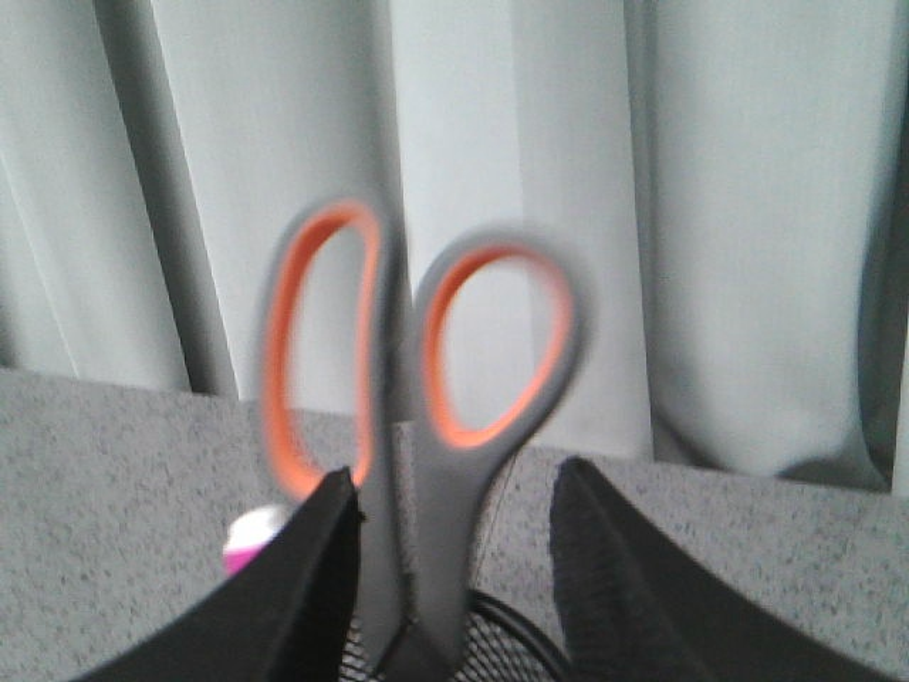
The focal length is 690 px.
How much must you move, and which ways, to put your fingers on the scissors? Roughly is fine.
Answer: 1 cm to the left; 0 cm down; 2 cm back.
